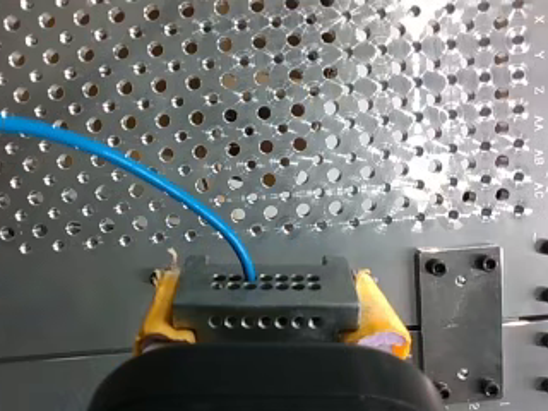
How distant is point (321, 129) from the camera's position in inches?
12.18

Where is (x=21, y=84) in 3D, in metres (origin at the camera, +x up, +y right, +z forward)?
(0.070, -0.147, 0.298)

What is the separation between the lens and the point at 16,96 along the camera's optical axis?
30.0cm

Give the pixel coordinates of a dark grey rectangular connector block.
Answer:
(266, 291)

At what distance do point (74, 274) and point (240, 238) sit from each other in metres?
0.104

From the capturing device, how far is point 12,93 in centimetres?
29.8

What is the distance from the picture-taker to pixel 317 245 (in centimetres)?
31.7

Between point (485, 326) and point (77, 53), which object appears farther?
point (485, 326)

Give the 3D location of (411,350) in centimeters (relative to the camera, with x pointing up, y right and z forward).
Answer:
(-9.2, 8.7, 32.7)

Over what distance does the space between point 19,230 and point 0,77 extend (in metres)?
0.090

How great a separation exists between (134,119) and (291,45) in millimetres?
103

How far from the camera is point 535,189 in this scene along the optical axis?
319 mm

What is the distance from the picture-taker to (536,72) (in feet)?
1.021

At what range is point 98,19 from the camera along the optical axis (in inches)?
11.66

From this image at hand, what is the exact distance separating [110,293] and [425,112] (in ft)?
0.721

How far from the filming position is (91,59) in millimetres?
303

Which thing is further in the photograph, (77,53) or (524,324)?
(524,324)

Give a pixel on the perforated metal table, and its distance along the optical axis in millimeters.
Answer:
(372, 103), 309 millimeters
